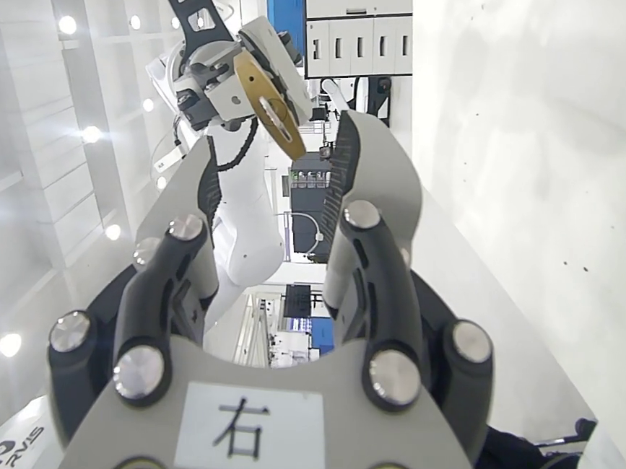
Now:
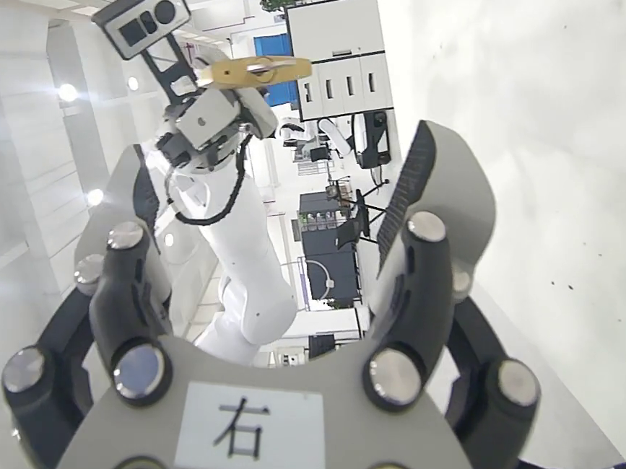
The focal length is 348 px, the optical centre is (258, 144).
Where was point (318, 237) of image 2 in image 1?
[307, 195]
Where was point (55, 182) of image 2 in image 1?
[52, 115]
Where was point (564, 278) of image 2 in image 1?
[579, 259]
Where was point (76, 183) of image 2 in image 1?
[73, 118]
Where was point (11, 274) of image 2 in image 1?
[6, 200]
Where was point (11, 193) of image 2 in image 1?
[6, 123]
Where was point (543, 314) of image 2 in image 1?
[545, 291]
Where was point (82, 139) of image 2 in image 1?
[81, 76]
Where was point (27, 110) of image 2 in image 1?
[26, 40]
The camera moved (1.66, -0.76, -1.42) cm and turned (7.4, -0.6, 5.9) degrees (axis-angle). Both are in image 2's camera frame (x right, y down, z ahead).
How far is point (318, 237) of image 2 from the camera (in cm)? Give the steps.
Match in image 1: (307, 195)
Lens distortion: small
Without the rotation = (307, 195) rotated by (-7.4, 0.6, -5.9) degrees = (320, 236)
Disparity in x = 320 - 318 = 2 px, too small to triangulate
Depth by eye ≈ 430.9 cm
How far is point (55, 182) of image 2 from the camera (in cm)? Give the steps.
Match in image 1: (52, 115)
Lens distortion: too large to triangulate
Depth by eye ≈ 373.6 cm
